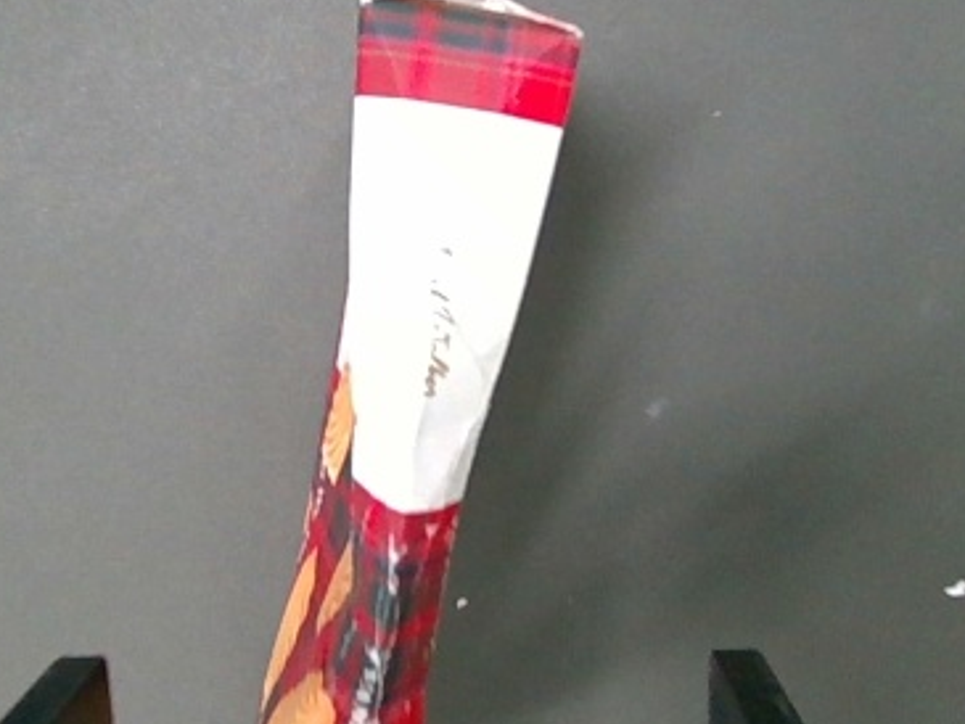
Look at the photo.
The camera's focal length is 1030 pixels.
(1) How far is the red cookie box at pixel column 403, row 482 from the end of the gripper fingers?
Solution: approximately 35 millimetres
